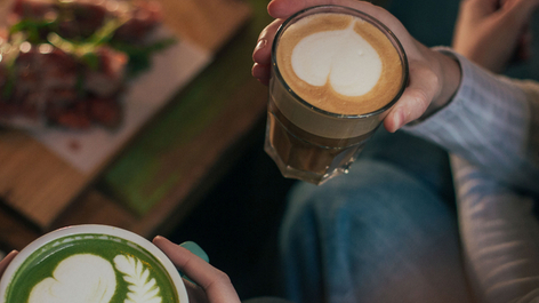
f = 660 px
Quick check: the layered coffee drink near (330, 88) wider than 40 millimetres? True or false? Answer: true
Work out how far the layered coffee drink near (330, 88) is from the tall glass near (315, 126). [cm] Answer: approximately 2.2 centimetres
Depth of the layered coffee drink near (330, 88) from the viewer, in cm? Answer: approximately 37.1 centimetres
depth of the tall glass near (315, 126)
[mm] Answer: approximately 379 millimetres
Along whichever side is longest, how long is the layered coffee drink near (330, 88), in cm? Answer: approximately 10.1 centimetres
